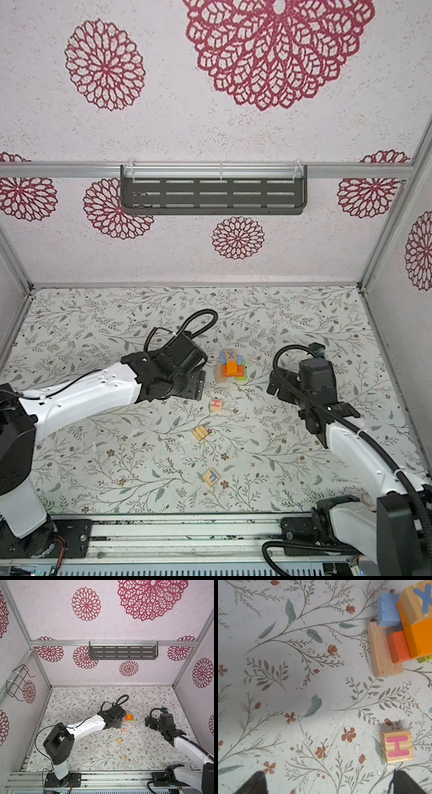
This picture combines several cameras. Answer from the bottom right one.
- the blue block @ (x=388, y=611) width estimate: 22 millimeters.
